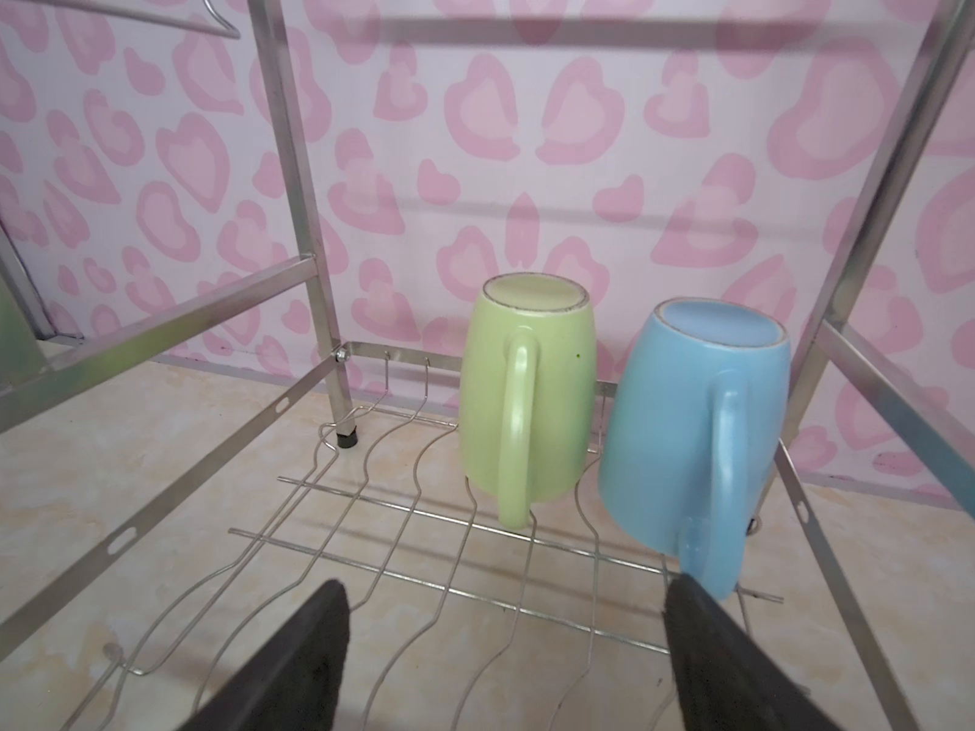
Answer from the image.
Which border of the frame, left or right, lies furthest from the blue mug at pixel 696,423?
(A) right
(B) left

(B)

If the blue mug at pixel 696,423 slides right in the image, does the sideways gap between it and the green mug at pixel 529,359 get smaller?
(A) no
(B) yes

(A)

